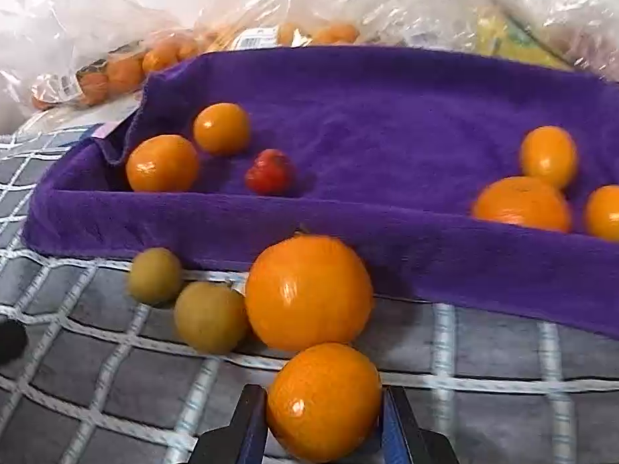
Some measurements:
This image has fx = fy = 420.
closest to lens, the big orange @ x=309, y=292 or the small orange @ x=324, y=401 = small orange
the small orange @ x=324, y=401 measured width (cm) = 3.4
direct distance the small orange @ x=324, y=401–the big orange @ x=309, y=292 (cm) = 3.7
